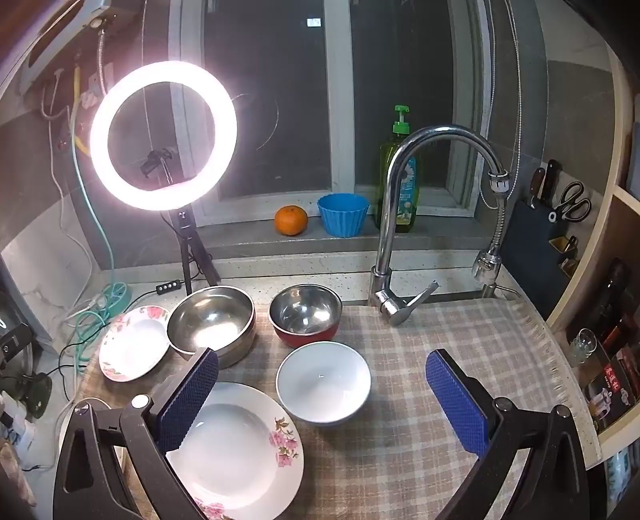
Pixel (125,236) and pixel (522,181): which of them is farther from the lens? pixel (125,236)
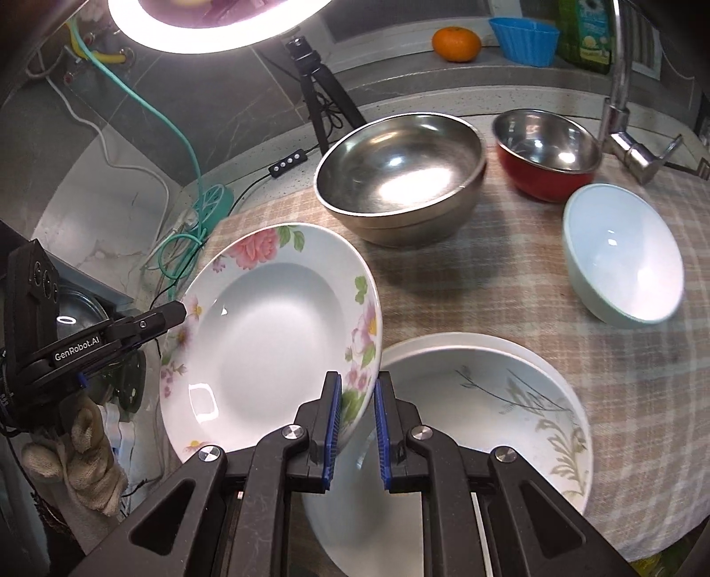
Pixel (585,311) and pixel (255,89): which of them is farther from the lens? pixel (255,89)
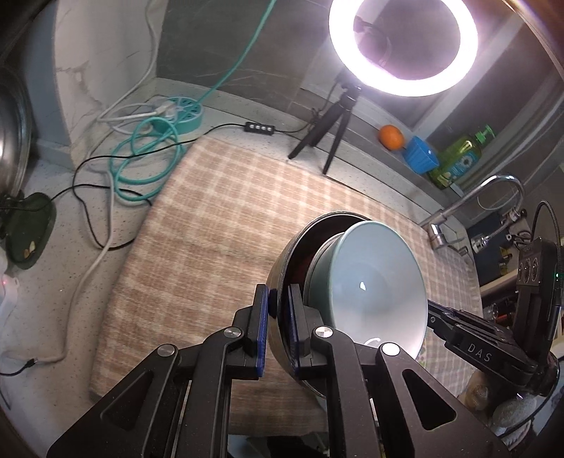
Pixel (413,158) and pixel (258,191): which of them is farther from the lens? pixel (413,158)
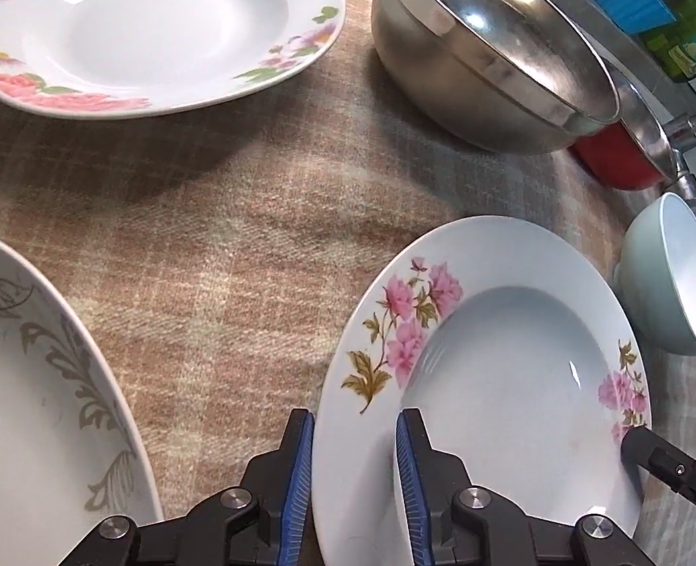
Pixel (600,12) and pixel (403,262): which of them is farther from the lens? pixel (600,12)
